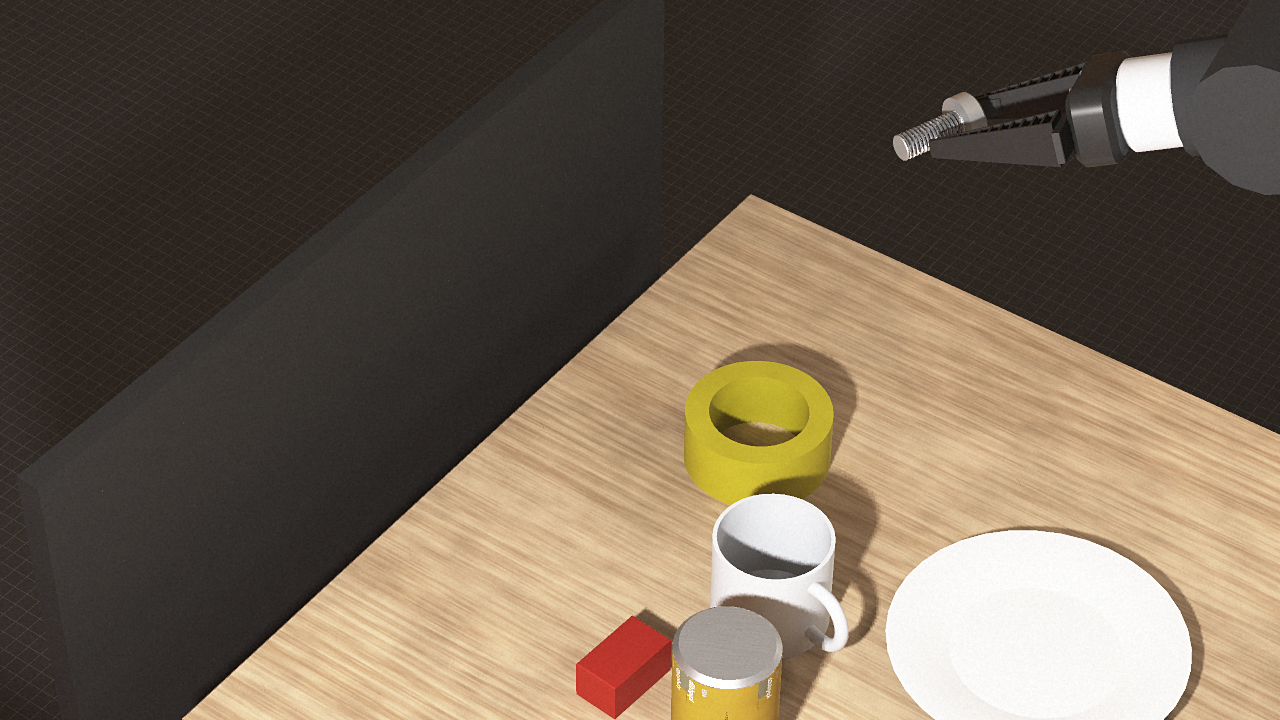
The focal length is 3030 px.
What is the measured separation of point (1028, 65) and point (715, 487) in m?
2.063

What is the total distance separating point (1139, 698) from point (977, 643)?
4.84 inches

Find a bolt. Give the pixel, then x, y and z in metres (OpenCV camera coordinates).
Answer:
(951,122), at (0.220, -0.168, 2.142)

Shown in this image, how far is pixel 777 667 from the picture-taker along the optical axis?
79.59 inches

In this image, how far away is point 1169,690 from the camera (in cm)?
212.8

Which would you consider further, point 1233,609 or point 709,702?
point 1233,609

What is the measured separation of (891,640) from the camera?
7.081 ft

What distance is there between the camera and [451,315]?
241.3cm

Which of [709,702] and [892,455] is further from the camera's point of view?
[892,455]

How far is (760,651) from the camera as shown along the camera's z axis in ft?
6.643

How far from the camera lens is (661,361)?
7.858ft

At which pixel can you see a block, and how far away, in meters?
[623, 667], 2.115 meters

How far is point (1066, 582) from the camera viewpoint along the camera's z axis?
7.263 feet

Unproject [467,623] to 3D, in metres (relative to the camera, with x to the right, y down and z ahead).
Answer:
(-0.125, 0.191, 2.189)

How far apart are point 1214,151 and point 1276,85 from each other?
0.247ft

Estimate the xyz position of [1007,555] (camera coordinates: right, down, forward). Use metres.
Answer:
(0.270, 0.144, 2.226)

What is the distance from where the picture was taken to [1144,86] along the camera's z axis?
205.3 centimetres

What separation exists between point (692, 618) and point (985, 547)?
0.943 ft

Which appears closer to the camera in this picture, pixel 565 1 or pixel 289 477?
pixel 289 477
